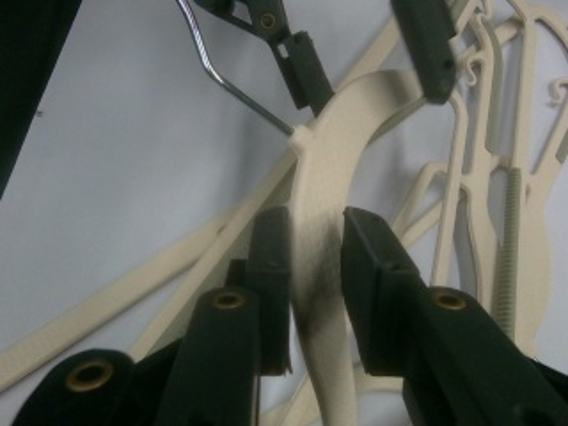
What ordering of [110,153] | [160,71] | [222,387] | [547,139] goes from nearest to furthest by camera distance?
[222,387] → [110,153] → [160,71] → [547,139]

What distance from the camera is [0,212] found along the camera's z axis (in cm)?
15.5

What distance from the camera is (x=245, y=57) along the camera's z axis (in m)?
0.21

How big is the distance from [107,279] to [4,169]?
0.13m

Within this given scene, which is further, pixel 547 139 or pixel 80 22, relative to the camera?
pixel 547 139

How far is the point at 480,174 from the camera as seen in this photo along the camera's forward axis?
205 mm

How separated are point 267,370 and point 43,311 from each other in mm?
112

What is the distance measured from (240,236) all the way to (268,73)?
9.5 cm

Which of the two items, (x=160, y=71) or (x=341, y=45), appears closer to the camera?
(x=160, y=71)

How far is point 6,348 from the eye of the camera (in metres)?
0.14

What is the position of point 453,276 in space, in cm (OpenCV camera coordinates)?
(7.9, 2.9, 18.0)

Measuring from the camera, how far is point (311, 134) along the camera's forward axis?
9.3 centimetres

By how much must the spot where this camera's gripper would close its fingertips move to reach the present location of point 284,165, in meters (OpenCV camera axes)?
(-0.007, -0.029, 0.073)

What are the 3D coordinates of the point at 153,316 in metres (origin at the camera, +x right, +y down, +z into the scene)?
(-0.051, 0.040, 0.150)

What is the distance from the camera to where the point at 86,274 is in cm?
15.2

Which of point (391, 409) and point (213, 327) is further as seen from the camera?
point (391, 409)

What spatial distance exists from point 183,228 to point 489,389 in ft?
0.45

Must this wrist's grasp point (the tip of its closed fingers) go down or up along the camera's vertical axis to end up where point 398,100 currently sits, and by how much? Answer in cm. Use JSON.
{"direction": "up", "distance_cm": 4.4}

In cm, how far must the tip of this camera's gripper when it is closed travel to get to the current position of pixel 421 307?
5.0

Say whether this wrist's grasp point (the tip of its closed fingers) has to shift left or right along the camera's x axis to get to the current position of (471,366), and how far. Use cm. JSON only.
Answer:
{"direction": "right", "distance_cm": 1.8}

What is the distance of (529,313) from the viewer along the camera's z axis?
0.583 feet

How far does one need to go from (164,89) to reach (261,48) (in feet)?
0.20

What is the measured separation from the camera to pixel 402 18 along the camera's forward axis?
12.0 cm

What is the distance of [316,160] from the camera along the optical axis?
0.09m

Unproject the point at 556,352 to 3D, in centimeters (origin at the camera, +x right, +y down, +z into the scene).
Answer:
(12.3, 6.3, 17.4)

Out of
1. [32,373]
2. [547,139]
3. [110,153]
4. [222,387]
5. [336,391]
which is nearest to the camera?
[222,387]

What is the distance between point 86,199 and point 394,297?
0.14m
